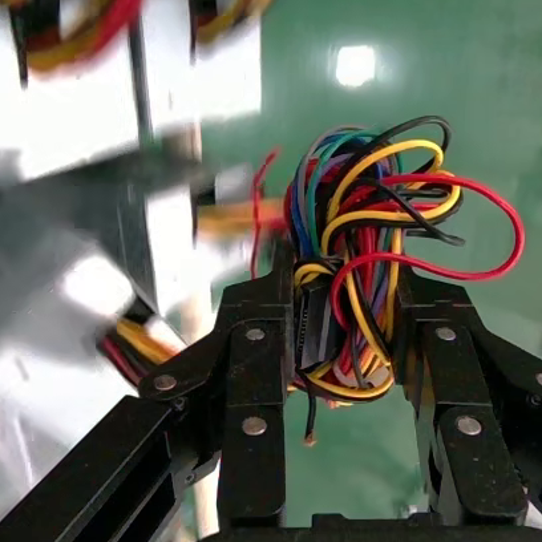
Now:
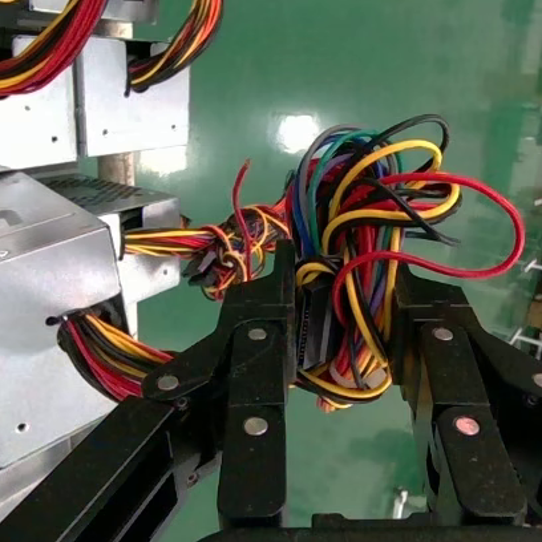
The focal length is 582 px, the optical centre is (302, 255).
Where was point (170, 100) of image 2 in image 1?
[238, 54]
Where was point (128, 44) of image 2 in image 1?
[190, 2]
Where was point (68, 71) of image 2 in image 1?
[122, 36]
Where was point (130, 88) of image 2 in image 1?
[195, 48]
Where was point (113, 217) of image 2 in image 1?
[181, 195]
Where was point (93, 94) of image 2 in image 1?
[152, 62]
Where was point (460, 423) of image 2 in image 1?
on the gripper
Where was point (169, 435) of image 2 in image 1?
on the gripper
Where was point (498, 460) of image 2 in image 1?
on the gripper
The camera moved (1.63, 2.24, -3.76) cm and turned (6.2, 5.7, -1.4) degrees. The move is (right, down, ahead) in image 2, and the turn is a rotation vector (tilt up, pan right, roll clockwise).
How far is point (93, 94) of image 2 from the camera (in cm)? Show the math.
Match in image 1: (152, 62)
Lens distortion: small
Corrected for the turn = (152, 62) rotated by (-6.2, -5.7, 1.4) degrees = (98, 121)
Shift in y = 121 − 94 = 27 px
Pixels from centre = 121 − 255 = -134 px
Depth = (focal length × move down − pixels from centre × move ahead) ÷ shift = (582 × 2.24 − (-134) × (-3.76)) ÷ 27 = (1303.68 − 503.84) ÷ 27 = 799.84 ÷ 27 = 29.6 cm
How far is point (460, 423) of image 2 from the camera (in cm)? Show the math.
Match in image 1: it moves with the camera, so can't triangulate
Depth ≈ 8.8 cm
